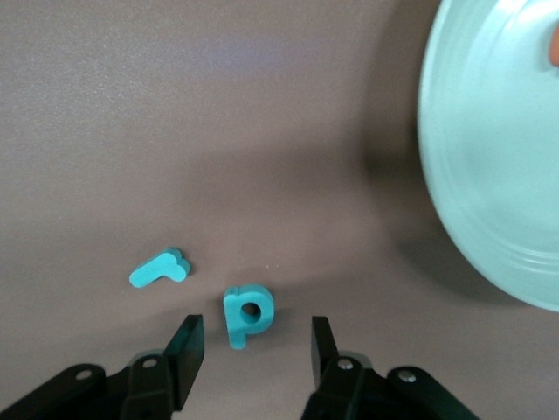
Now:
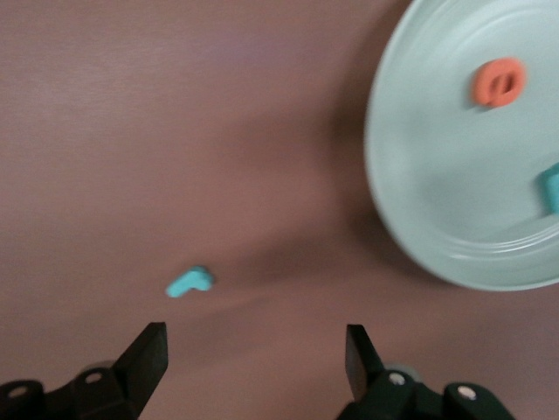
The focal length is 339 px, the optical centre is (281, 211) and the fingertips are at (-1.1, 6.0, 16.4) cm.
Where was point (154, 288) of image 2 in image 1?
[113, 275]
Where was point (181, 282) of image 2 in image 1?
[149, 268]
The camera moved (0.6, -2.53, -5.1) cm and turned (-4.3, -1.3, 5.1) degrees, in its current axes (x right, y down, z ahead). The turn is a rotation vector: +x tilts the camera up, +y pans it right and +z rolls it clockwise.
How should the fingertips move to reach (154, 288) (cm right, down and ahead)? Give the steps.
Same point in image 1: (113, 275)
Lens distortion: small
Without the rotation = (113, 275) rotated by (4.3, 1.3, -5.1) degrees = (130, 262)
Parallax in y = 262 - 288 = -26 px
Pixels from centre = 262 - 211 = 51 px
Depth = (focal length * move down - pixels from centre * move ahead) / parallax = (339 * (-2.53) - 51 * (-5.1)) / (-26) = (-857.67 - (-260.1)) / (-26) = -597.57 / (-26) = 23.0 cm
Right of the camera = (x - centre x) * depth / focal length = (154 - 281) * 23.0 / 339 = -8.6 cm
Down from the camera = (y - centre y) * depth / focal length = (288 - 211) * 23.0 / 339 = 5.2 cm
Offset = (right, down, depth) - fingertips = (-8.6, 5.2, 23.0) - (-1.1, 6.0, 16.4) = (-7.5, -0.8, 6.6) cm
If I closed now, would that point be between the fingertips? no
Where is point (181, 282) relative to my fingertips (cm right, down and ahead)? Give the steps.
Same point in image 1: (149, 268)
Lens distortion: small
Without the rotation = (149, 268) rotated by (4.3, 1.3, -5.1) degrees = (163, 253)
Parallax in y = 253 - 282 = -29 px
Pixels from centre = 253 - 211 = 42 px
Depth = (focal length * move down - pixels from centre * move ahead) / parallax = (339 * (-2.53) - 42 * (-5.1)) / (-29) = (-857.67 - (-214.2)) / (-29) = -643.47 / (-29) = 22.2 cm
Right of the camera = (x - centre x) * depth / focal length = (181 - 281) * 22.2 / 339 = -6.5 cm
Down from the camera = (y - centre y) * depth / focal length = (282 - 211) * 22.2 / 339 = 4.6 cm
Offset = (right, down, depth) - fingertips = (-6.5, 4.6, 22.2) - (-1.1, 6.0, 16.4) = (-5.4, -1.4, 5.8) cm
If I closed now, would that point be between the fingertips? no
